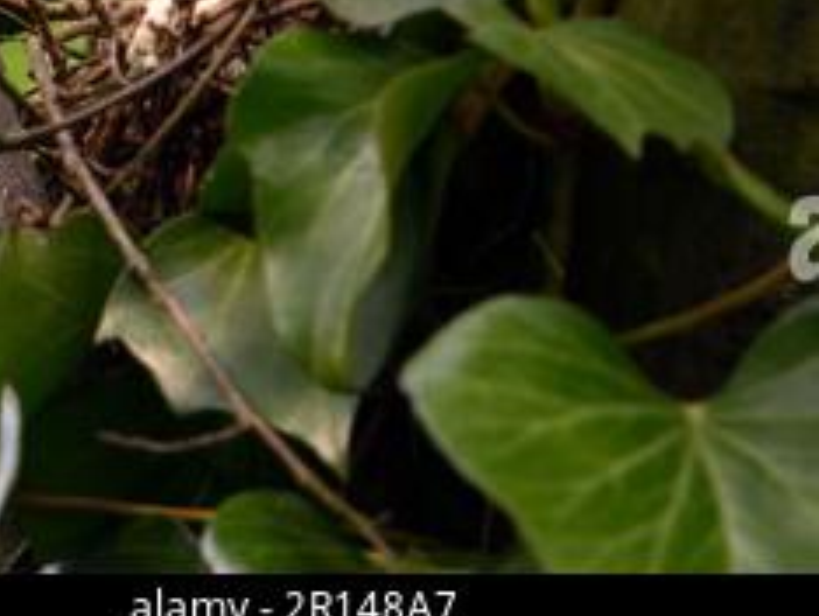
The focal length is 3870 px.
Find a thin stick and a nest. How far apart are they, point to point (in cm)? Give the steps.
Thin stick: pixel (194, 330), depth ~ 92.3 cm
Nest: pixel (194, 47), depth ~ 101.5 cm
Gap in the image plane ~ 6.3 cm
Depth gap = 101.5 - 92.3 = 9.2 cm
Total distance = sqrt(gap in the image plane**2 + depth gap**2) = sqrt(6.3**2 + 9.2**2) = 11.2 cm
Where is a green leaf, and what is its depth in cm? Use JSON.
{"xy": [344, 204], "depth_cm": 88.0}
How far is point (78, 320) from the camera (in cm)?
95.7
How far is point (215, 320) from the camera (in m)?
0.93
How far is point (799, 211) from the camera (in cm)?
90.0
